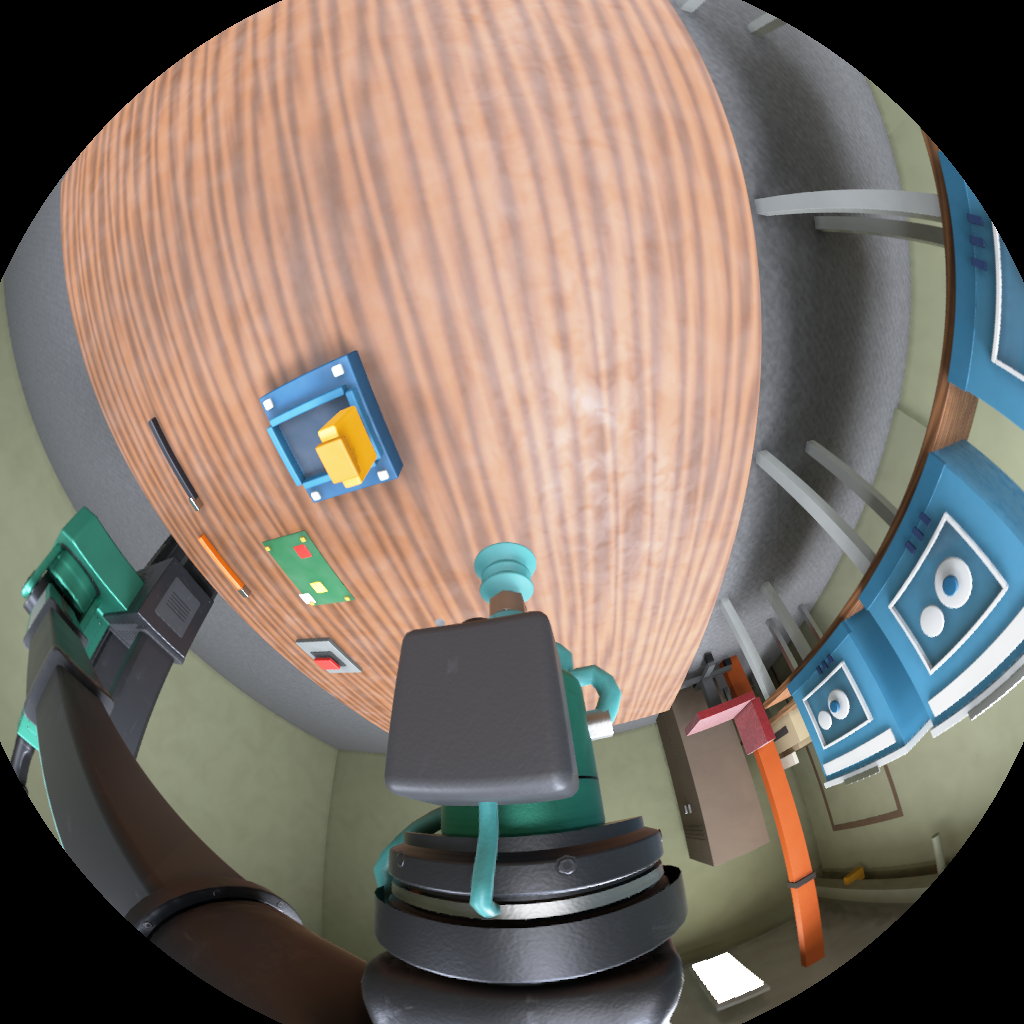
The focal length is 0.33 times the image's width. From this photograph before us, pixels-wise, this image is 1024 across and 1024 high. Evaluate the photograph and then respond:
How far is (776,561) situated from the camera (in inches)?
68.53

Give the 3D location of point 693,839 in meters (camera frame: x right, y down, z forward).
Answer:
(1.793, 3.236, 1.852)

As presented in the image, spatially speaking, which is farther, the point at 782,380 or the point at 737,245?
the point at 782,380

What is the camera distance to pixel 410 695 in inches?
2.11

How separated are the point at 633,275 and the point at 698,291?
7.1 cm

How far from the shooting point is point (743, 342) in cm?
27.1

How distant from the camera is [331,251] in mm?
206

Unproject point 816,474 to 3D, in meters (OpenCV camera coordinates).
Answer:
(1.707, -0.210, 1.346)

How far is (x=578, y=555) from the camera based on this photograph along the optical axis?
17.03 inches

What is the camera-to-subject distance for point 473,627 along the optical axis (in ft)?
0.210

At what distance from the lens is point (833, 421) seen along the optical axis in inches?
45.38

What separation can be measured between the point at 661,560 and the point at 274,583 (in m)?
0.597

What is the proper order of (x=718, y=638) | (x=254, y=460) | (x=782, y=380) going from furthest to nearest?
1. (x=718, y=638)
2. (x=782, y=380)
3. (x=254, y=460)

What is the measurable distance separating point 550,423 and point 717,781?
11.422 ft

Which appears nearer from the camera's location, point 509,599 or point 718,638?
point 509,599

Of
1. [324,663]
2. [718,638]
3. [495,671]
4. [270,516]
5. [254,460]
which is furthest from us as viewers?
[718,638]

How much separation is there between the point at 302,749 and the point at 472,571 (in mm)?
5081

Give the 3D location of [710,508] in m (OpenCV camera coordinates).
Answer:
(0.266, -0.005, 0.401)

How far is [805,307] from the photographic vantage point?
2.763 feet

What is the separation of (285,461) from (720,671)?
10.847ft

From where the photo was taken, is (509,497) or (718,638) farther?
(718,638)

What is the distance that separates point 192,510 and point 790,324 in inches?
73.90

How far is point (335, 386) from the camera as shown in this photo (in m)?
0.258
